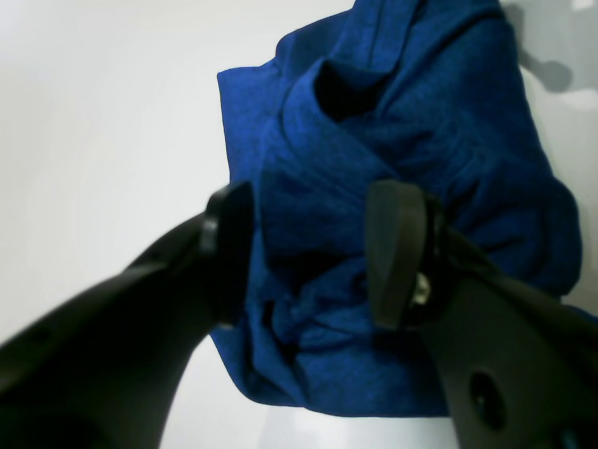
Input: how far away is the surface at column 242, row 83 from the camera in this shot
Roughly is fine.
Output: 22 cm
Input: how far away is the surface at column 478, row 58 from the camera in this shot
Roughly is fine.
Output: 16 cm
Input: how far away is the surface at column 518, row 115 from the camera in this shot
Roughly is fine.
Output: 17 cm
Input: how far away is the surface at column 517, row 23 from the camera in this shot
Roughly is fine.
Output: 19 cm
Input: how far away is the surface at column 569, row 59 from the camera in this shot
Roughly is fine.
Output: 18 cm
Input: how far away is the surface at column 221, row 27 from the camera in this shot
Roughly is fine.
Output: 25 cm
